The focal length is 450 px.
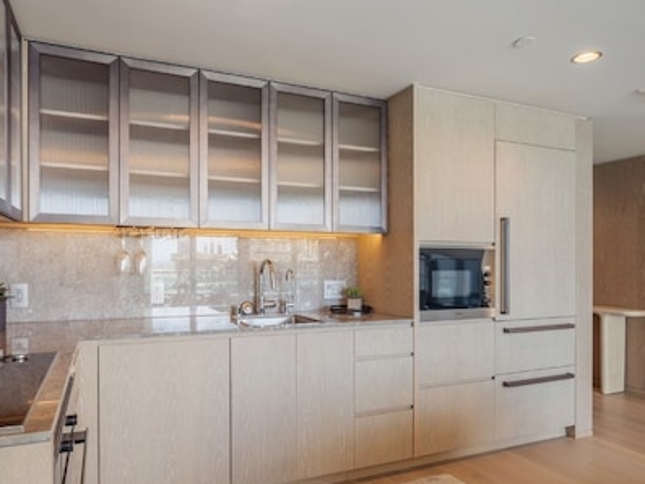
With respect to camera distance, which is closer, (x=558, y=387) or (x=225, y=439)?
(x=225, y=439)

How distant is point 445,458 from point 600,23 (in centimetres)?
246

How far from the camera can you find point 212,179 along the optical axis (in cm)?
249

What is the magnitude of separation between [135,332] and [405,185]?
1.78 meters

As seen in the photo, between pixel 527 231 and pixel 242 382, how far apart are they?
6.97 feet

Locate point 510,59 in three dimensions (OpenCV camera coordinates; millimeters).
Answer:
(956, -943, 2442)

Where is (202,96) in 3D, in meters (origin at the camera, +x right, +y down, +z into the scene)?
(-0.67, -0.80, 2.44)

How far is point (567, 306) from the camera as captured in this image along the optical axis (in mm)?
3310

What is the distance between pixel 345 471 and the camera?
2.51 meters

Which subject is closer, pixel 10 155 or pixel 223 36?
pixel 10 155

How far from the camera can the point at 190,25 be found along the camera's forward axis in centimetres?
198

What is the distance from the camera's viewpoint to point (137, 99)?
2.31 m

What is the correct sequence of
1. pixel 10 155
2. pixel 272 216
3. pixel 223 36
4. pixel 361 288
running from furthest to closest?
pixel 361 288, pixel 272 216, pixel 223 36, pixel 10 155

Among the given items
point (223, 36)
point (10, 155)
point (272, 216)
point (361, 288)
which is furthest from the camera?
point (361, 288)

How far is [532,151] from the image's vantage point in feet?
10.5

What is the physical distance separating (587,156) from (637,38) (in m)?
1.33

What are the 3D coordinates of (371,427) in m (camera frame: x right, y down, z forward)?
(0.26, 1.05, 2.56)

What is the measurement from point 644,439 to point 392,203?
2474 millimetres

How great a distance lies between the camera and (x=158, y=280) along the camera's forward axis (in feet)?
8.54

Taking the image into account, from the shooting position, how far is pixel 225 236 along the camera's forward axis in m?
2.80

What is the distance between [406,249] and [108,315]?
1.81 m

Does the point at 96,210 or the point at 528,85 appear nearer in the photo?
the point at 96,210

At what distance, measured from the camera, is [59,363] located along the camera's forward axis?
58.5 inches
